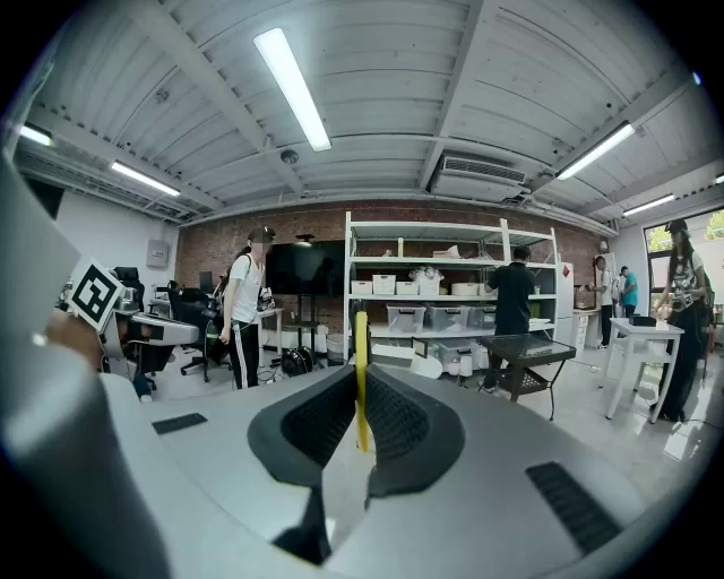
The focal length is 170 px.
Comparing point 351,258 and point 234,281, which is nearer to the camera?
point 234,281

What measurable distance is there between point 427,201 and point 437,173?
1.691ft

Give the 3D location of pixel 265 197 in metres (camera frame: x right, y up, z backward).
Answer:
(-1.834, 1.691, -2.738)

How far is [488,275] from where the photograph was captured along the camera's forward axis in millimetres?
2267

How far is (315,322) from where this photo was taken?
87.08 inches

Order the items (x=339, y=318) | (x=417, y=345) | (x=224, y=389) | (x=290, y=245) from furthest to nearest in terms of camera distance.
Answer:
(x=339, y=318) > (x=290, y=245) > (x=224, y=389) > (x=417, y=345)

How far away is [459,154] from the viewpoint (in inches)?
67.68

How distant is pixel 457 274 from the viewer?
236.3 cm

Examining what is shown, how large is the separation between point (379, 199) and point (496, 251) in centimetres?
205.0

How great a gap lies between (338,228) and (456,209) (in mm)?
1913

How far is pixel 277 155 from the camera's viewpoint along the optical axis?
1.764 metres

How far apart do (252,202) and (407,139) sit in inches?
109.68

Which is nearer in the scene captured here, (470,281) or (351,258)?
(351,258)

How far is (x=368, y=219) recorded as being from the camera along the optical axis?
2552mm

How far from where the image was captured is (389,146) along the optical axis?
1.809 m

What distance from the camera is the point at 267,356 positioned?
2.372 m

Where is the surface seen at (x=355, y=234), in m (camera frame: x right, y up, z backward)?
(-0.104, 0.740, -2.334)
